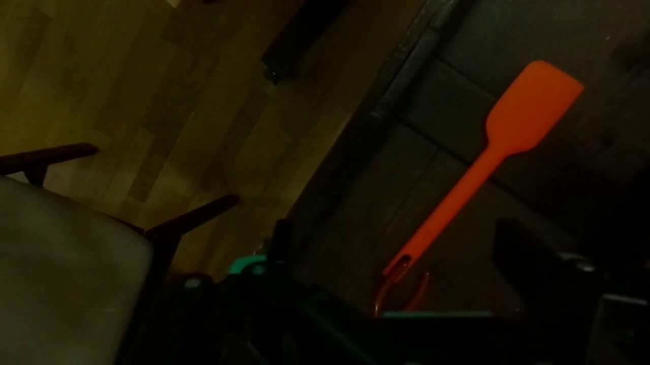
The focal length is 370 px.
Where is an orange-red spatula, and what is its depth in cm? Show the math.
Pixel: (483, 170)
Edges: (385, 275), (561, 71)
Apparent span = sqrt((561 - 385)^2 + (275 - 71)^2) = 269 px
Actual span: about 26.5 cm
Depth = focal length * actual span / apparent span = 370 * 26.5 / 269 = 36.4 cm
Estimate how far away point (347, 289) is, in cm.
41.0
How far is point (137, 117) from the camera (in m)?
1.179
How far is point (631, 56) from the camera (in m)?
0.355
